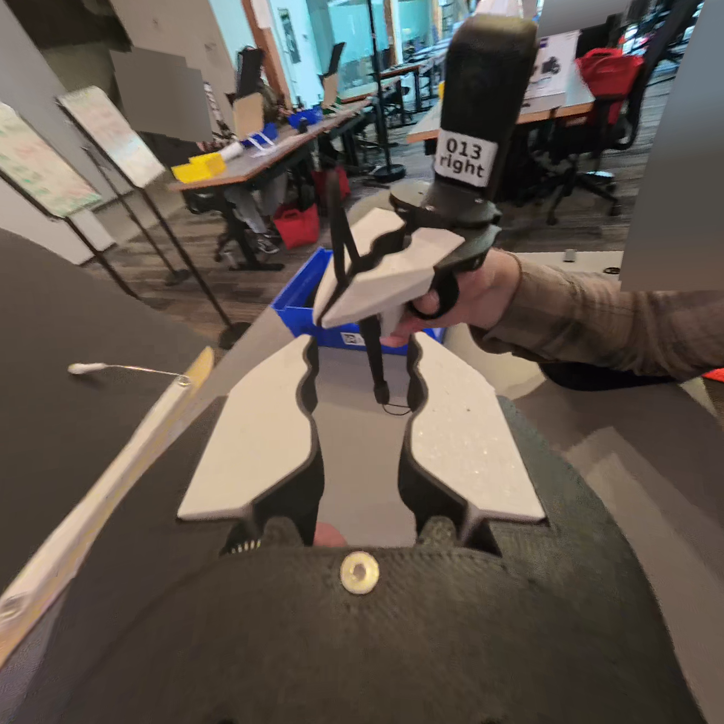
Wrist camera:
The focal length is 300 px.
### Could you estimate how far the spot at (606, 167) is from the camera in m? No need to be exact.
2.6 m

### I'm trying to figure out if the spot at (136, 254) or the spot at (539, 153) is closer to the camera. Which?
the spot at (539, 153)

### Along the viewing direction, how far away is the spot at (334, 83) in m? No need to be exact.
2.9 m

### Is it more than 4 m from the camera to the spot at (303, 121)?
nope

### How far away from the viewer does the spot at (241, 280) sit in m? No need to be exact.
2.5 m

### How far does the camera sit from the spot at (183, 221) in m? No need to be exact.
4.2 m

